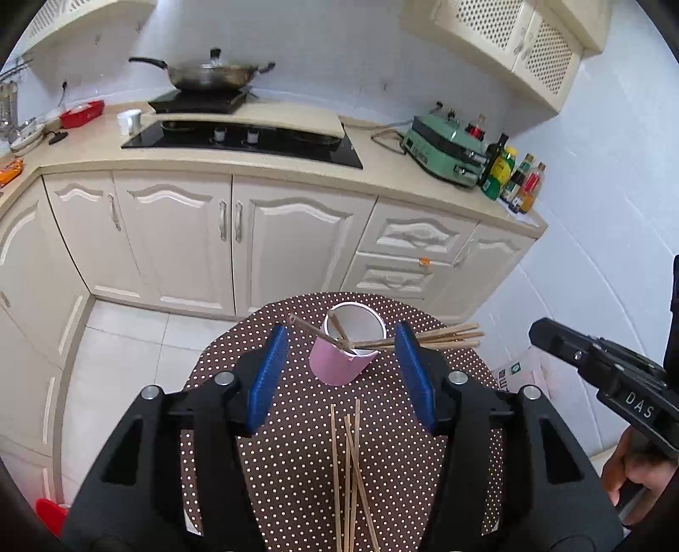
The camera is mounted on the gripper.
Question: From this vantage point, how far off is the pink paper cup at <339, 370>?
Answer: 0.316 meters

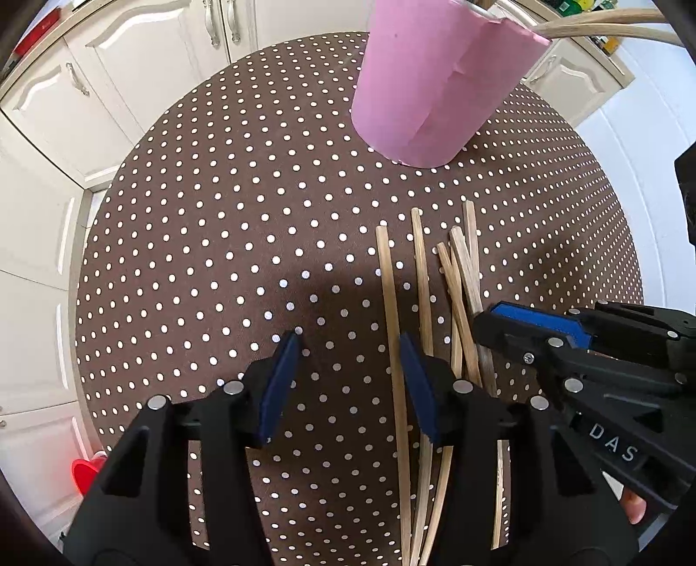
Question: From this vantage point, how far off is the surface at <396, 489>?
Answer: 0.111 meters

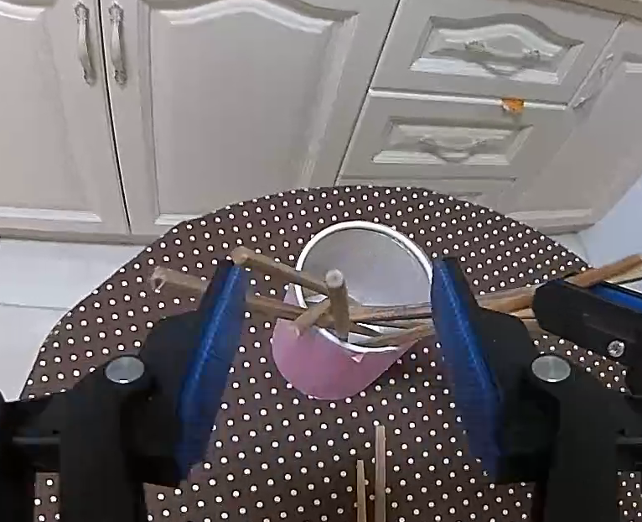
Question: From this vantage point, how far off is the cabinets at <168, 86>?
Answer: 0.706 meters

